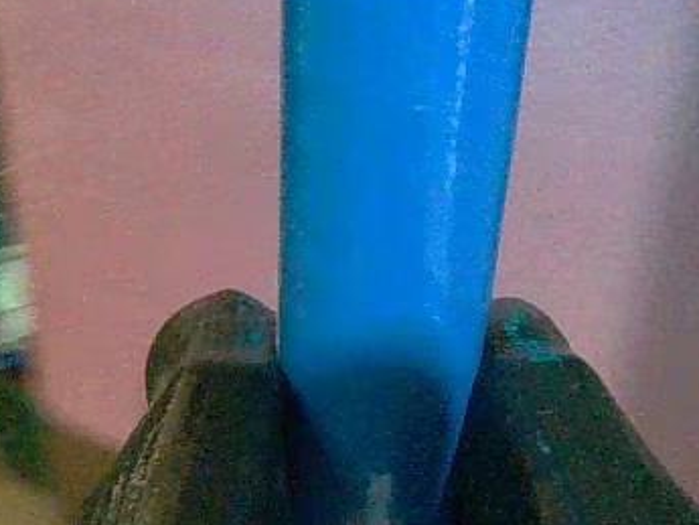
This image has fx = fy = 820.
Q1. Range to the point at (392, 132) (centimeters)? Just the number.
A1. 6.7

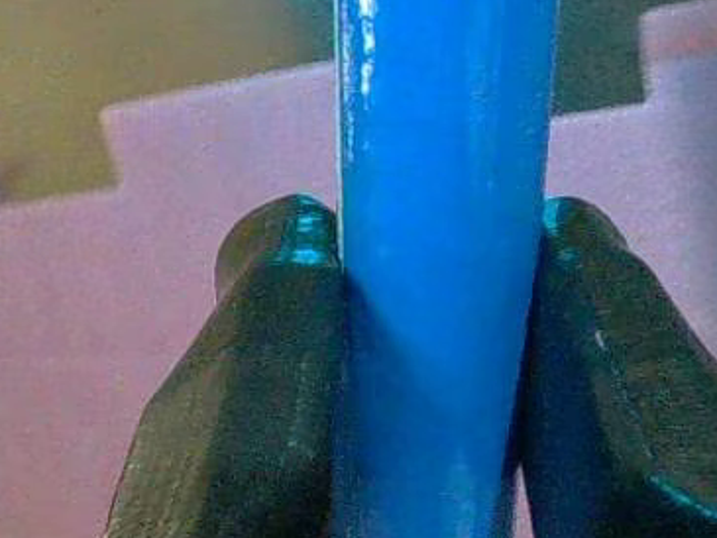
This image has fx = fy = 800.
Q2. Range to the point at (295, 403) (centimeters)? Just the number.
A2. 6.3

